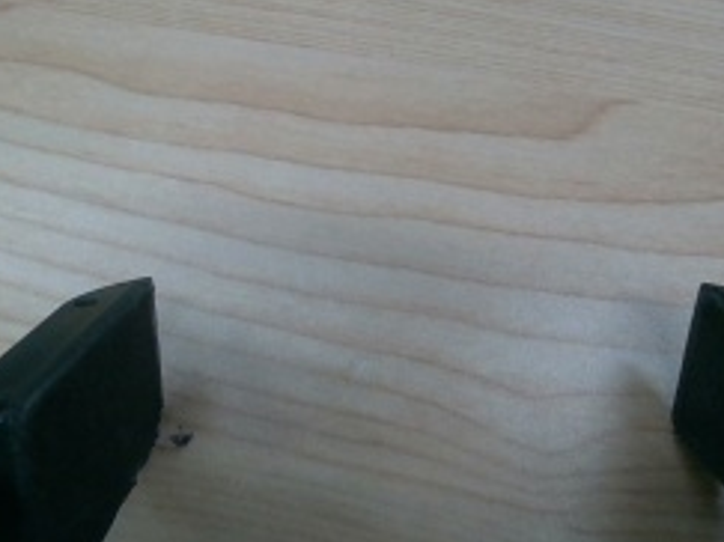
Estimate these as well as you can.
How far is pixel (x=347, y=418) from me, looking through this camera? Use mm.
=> 101 millimeters
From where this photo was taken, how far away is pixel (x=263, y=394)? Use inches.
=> 4.0 inches
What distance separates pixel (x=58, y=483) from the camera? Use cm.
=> 6.5 centimeters
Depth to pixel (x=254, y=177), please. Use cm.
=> 12.3 centimeters
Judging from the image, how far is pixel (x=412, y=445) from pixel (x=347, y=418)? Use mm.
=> 11 millimeters
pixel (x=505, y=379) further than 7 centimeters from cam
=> yes
